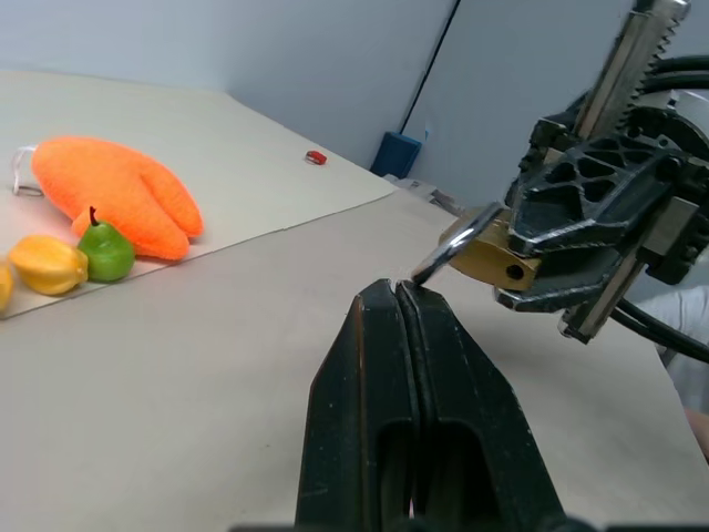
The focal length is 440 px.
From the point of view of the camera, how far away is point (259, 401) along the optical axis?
21.7cm

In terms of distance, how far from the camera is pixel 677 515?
26.1cm

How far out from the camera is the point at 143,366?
207 millimetres

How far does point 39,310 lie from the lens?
212 millimetres

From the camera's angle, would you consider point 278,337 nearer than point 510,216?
No

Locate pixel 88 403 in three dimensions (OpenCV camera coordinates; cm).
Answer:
(-11.1, 5.5, 18.0)

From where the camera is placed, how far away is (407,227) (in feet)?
1.78

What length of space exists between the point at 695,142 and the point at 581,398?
0.862 feet

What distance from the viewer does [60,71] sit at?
540mm

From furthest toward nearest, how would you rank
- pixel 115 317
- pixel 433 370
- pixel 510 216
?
pixel 115 317 → pixel 510 216 → pixel 433 370

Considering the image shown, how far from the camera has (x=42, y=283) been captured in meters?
0.22

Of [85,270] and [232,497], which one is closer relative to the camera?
[232,497]

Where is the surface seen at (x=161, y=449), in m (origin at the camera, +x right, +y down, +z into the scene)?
(-0.078, 0.072, 0.175)

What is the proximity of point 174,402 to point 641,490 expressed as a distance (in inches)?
11.09

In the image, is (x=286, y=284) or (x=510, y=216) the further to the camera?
(x=286, y=284)

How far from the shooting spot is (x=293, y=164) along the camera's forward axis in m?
0.60

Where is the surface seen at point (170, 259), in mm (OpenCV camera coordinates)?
(-123, -8, 291)

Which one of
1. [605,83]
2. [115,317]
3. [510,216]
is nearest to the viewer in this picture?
[510,216]

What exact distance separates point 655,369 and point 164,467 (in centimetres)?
47.6

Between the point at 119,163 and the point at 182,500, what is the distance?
0.704ft

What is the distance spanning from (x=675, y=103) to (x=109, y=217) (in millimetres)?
274

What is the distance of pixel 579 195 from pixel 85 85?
62.7cm

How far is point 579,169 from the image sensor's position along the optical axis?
11.6cm
